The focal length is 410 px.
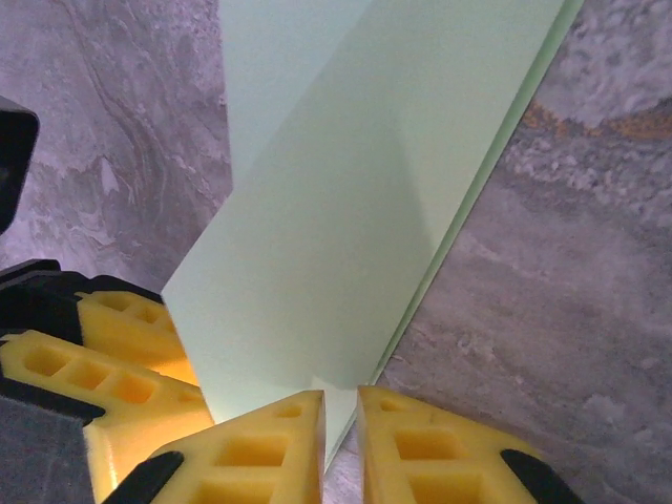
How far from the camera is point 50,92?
236 millimetres

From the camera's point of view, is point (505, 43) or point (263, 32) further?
point (263, 32)

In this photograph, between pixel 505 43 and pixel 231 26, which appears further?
pixel 231 26

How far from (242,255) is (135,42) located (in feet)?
0.316

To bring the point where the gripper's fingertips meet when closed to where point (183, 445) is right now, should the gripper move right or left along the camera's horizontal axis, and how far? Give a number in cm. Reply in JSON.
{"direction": "left", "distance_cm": 2.6}

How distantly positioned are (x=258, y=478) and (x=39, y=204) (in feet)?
1.132

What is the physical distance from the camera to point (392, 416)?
7.5 centimetres

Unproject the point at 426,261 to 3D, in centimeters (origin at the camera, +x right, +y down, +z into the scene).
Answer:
(1.8, 0.2, 8.4)

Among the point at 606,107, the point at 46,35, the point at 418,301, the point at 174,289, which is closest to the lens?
the point at 606,107

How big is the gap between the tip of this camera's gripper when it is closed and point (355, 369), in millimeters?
13

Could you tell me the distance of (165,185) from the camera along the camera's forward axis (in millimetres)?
159

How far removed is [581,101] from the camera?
60 mm

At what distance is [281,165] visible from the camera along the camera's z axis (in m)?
0.107

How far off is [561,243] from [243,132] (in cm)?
8.8

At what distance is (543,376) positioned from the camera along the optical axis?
0.073 m

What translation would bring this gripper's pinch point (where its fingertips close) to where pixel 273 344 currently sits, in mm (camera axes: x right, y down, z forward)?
(-20, -9, 25)

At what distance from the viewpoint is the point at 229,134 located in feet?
0.403

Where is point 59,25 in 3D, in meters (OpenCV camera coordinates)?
(-0.139, -0.113, 0.203)

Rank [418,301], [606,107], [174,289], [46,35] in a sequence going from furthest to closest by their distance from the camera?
[46,35], [174,289], [418,301], [606,107]

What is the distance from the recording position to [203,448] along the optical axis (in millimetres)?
66

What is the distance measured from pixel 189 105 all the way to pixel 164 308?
0.241 feet

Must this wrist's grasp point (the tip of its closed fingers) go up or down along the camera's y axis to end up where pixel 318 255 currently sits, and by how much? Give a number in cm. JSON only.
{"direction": "up", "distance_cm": 3.5}

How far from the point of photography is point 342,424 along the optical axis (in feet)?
0.366

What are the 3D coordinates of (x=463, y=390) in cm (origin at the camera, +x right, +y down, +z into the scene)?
(2.6, 2.9, 8.5)

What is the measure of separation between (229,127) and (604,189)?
0.099 metres

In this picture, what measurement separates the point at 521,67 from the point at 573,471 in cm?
7.0

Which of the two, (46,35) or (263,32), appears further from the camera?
(46,35)
